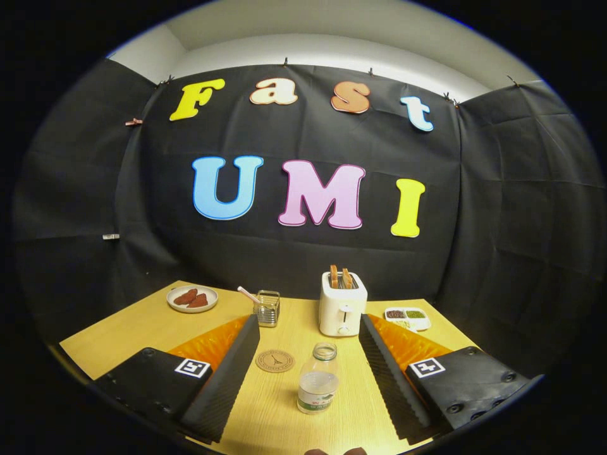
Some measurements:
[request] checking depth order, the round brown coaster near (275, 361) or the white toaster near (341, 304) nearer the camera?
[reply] The round brown coaster is closer.
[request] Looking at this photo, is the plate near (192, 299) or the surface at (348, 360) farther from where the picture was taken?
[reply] The plate near (192, 299) is the more distant one.
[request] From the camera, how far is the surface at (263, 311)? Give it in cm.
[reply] 54.7 centimeters, roughly.
